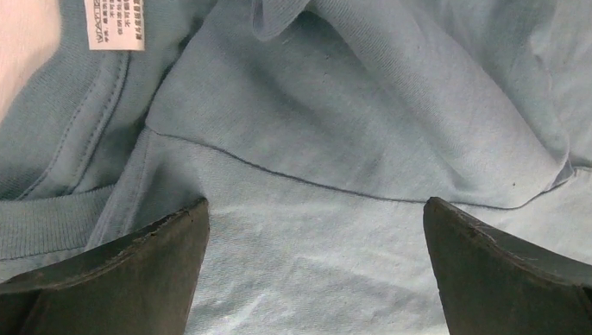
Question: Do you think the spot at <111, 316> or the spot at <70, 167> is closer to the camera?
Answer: The spot at <111, 316>

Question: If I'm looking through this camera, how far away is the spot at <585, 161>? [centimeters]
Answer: About 21.2 centimetres

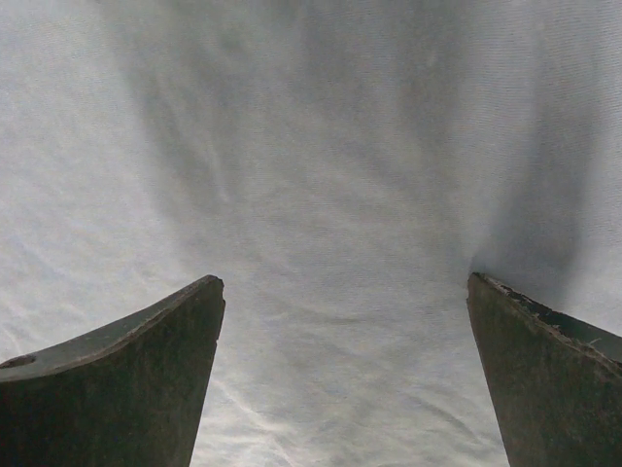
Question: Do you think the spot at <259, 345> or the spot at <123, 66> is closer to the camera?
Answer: The spot at <123, 66>

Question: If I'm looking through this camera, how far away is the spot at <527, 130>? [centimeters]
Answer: About 12.3 centimetres

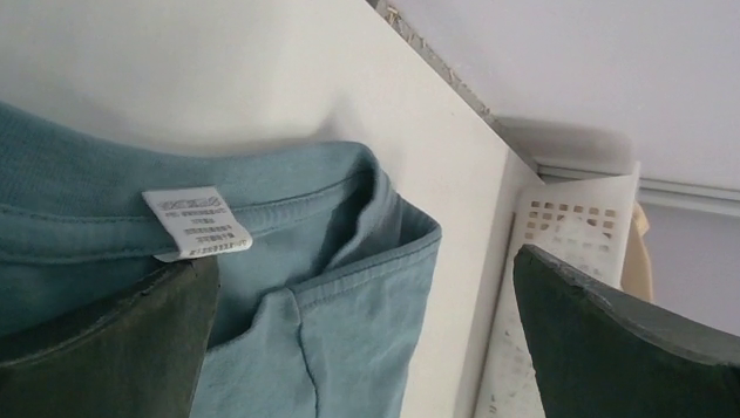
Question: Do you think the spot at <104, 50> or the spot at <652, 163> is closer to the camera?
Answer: The spot at <104, 50>

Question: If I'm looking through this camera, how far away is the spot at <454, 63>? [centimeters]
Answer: About 29.8 centimetres

